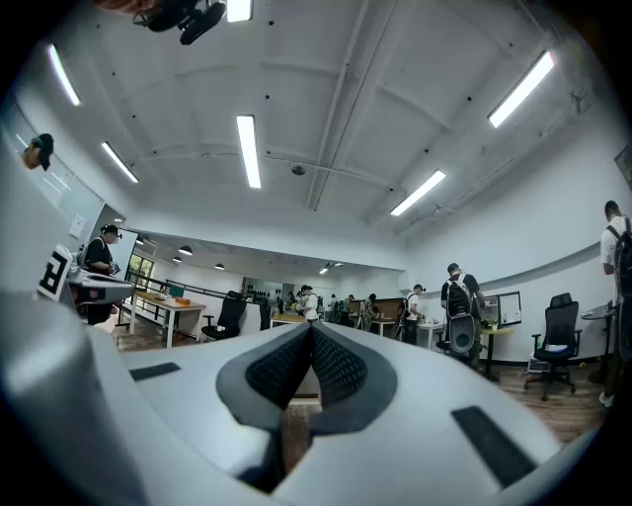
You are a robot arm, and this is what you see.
### Can you tell if the point at column 400, row 243 is more than 270 cm away from the camera? Write 1 for yes and 0 for no.
1

### Along the viewing direction, how far away is the point at column 281, row 242 in cm?
330 cm

### Please tell me the depth of the point at column 301, row 215 as seen from the camera. Give it in cm.
359 cm

### Distance of the point at column 361, row 203 from the lens in cm?
342 cm

### If you measured straight from the point at column 301, row 215 to the point at column 400, row 243 with a ruler, what would you get in cm?
289 cm

### Quick one: depth of the point at column 410, row 170 in cm?
227 cm

### the depth at the point at column 426, row 277 in cm?
312 cm

### How far into the scene is the point at column 201, row 253, counting from the camera in cm?
593 cm

